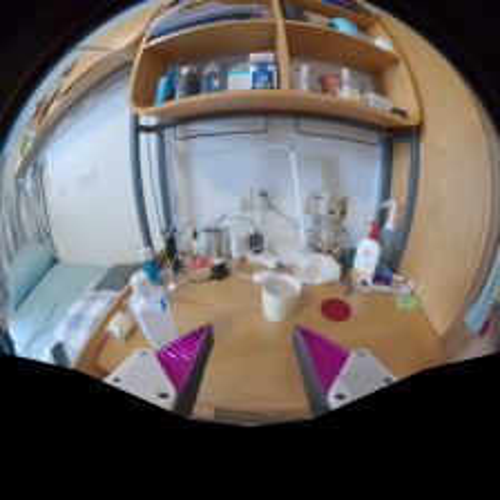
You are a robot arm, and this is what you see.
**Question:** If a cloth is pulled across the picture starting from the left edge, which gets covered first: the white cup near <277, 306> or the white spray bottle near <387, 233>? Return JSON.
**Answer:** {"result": "the white cup"}

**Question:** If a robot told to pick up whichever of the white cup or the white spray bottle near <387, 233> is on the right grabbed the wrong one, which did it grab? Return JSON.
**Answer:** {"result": "the white cup"}

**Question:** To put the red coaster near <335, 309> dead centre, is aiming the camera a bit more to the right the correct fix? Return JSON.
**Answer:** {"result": "yes"}

